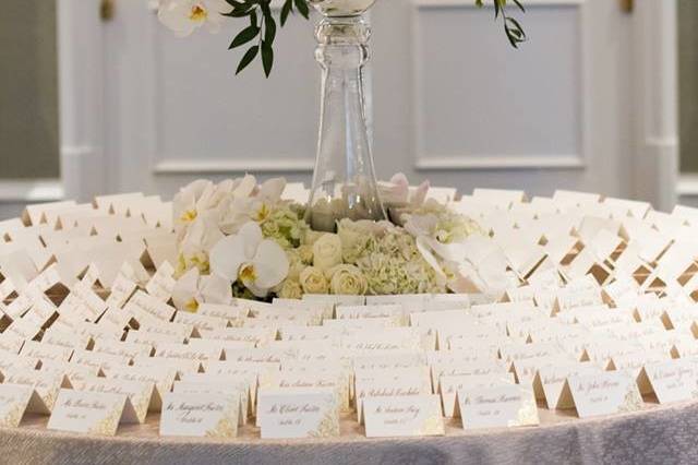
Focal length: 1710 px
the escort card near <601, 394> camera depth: 6.3 ft.
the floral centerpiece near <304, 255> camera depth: 8.0 ft.
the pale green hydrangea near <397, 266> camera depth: 7.8 ft.
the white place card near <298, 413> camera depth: 6.1 ft.
